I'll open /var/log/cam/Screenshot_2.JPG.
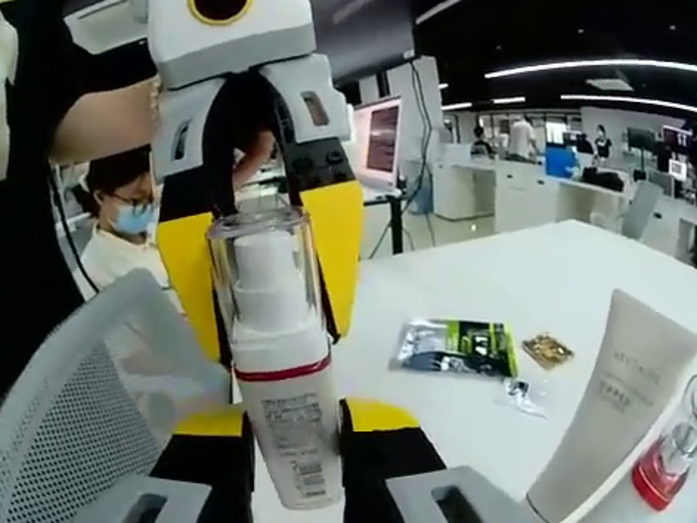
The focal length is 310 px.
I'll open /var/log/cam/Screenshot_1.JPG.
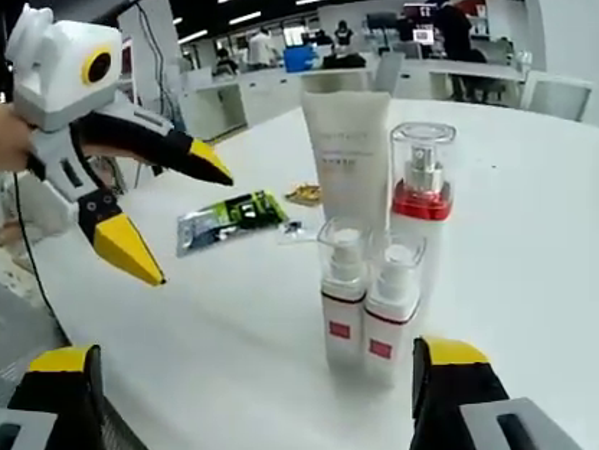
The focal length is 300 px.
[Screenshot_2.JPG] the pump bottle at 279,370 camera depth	3.1 in
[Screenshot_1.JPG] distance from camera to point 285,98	105.6 in
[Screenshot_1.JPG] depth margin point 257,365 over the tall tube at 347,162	1.6 in
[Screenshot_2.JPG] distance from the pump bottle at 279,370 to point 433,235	131.1 in
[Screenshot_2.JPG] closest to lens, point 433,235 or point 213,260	point 213,260
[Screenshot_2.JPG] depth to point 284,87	4.8 in
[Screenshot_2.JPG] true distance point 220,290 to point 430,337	14.7 in
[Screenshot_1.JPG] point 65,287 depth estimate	13.7 in
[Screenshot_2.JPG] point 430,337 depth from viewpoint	16.1 in
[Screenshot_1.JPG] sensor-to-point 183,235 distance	16.9 in
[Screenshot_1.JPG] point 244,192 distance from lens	20.9 in
